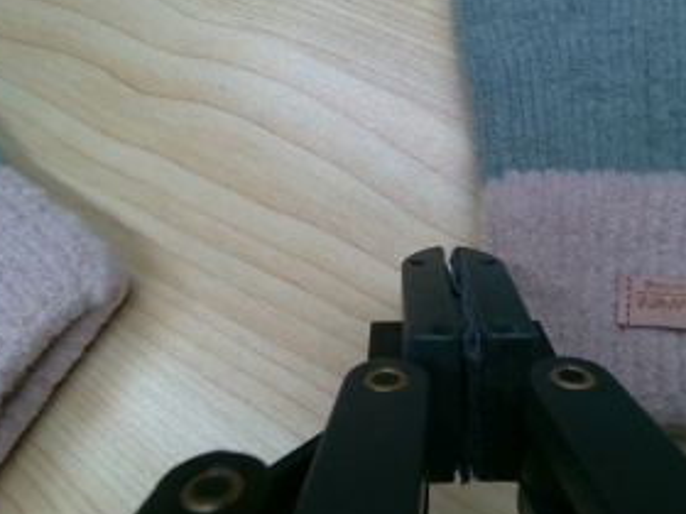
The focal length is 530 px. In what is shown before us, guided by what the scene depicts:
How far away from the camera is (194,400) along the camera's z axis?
0.427 feet

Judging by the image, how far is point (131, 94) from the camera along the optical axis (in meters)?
0.158

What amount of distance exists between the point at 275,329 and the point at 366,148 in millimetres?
51

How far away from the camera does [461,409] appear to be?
0.076m

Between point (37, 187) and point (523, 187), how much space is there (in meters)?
0.121

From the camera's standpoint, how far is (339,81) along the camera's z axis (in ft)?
0.476

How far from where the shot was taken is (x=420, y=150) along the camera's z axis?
13.5cm

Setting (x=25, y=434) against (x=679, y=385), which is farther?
(x=25, y=434)

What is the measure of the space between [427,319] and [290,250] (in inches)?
2.46

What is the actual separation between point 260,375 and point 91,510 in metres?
0.048

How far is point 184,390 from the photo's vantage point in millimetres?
131

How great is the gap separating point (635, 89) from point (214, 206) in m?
0.109

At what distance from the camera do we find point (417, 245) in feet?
0.421

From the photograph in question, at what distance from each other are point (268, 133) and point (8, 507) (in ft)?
0.356

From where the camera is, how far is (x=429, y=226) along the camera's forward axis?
0.129m

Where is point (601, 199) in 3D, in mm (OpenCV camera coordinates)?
(60, -13, 116)

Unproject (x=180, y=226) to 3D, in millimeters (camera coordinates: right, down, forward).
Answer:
(-41, -8, 143)

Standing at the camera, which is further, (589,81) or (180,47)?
(180,47)

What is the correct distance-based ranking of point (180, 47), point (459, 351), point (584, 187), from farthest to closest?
point (180, 47), point (584, 187), point (459, 351)

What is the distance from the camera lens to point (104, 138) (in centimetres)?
15.6

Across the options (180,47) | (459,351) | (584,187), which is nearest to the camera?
(459,351)

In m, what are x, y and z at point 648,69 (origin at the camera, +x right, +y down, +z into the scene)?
(0.074, -0.045, 0.120)

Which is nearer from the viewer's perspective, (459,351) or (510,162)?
(459,351)
